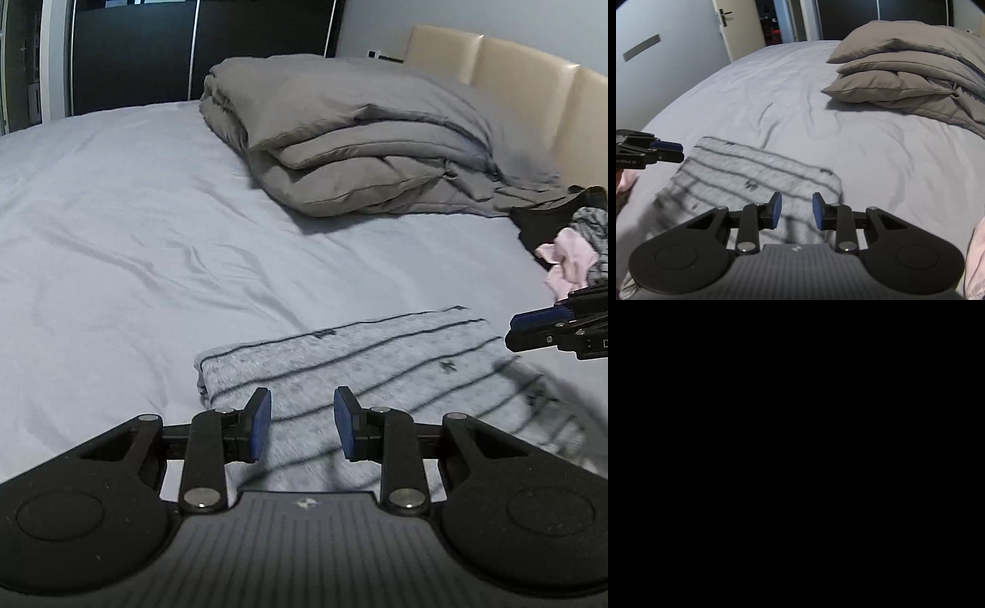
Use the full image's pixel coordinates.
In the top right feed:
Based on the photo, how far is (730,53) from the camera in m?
1.743

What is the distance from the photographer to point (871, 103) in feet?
1.239

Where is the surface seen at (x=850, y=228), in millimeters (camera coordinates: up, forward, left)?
(-33, 69, -23)

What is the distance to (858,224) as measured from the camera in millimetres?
85

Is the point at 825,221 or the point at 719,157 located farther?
the point at 719,157

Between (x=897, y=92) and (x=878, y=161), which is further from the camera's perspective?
(x=897, y=92)

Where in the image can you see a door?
(744, 32)

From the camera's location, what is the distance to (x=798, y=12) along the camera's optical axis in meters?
2.809

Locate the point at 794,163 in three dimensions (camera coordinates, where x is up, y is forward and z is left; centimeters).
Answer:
(-1.2, 25.0, 0.7)

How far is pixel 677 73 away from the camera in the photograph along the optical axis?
1296mm

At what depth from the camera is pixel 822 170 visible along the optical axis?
0.240 metres

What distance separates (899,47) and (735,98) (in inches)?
20.70

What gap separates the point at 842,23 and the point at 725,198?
2.368 metres

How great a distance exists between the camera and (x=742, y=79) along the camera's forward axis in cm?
69.0

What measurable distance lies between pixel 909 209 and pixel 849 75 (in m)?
0.329

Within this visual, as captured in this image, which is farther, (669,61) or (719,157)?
(669,61)

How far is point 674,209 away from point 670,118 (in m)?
0.557

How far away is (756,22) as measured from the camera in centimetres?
195.7
